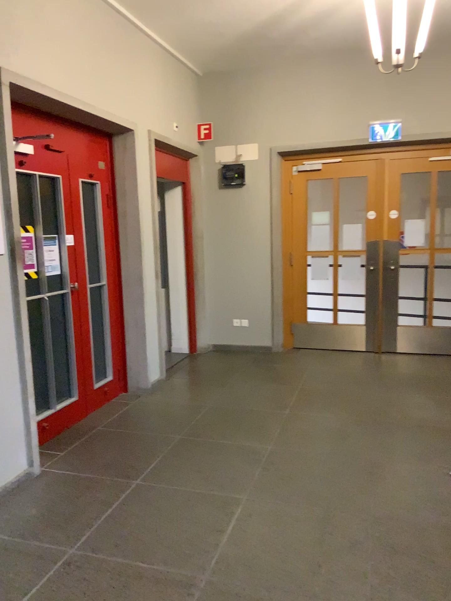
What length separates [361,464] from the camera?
3.15 m

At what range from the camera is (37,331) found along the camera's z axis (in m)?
3.31

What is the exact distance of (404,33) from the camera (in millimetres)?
3271

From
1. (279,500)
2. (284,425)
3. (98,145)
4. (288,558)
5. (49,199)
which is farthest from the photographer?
(98,145)

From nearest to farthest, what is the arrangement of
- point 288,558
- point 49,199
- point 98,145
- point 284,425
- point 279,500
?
point 288,558, point 279,500, point 49,199, point 284,425, point 98,145

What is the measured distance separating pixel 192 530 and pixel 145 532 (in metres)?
0.24

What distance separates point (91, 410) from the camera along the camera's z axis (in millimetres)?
4133

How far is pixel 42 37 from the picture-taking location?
3160mm

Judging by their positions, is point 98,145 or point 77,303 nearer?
point 77,303

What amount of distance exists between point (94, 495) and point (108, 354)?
1.89 meters

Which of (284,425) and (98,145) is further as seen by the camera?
(98,145)

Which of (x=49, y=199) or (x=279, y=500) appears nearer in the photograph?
(x=279, y=500)

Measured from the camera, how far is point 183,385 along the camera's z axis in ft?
16.1

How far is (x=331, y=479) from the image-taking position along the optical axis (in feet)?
9.80

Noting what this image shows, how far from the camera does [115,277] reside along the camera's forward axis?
4.57 metres

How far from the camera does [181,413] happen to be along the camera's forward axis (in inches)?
163

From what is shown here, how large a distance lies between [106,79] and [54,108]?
0.73m

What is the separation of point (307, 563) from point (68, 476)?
160 centimetres

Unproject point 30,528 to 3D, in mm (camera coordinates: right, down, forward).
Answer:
(-1005, 1214, 2576)

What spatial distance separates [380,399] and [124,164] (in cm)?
304

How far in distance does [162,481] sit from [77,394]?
4.19 ft

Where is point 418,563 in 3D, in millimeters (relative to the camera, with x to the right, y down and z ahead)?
(869, 1210, 2232)

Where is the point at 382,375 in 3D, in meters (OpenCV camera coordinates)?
(1.58, 0.82, 4.97)
